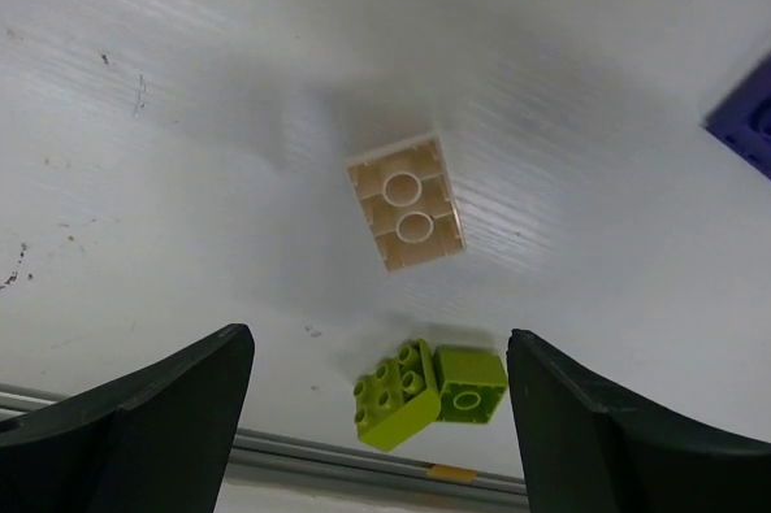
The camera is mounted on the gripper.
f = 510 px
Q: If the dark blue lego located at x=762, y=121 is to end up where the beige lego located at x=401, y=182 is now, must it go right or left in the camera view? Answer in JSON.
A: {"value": "left"}
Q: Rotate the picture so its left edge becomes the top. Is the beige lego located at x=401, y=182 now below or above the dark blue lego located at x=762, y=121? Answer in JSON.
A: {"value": "above"}
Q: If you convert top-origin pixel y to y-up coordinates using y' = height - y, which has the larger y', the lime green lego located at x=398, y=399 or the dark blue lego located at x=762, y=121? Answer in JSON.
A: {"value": "the dark blue lego"}
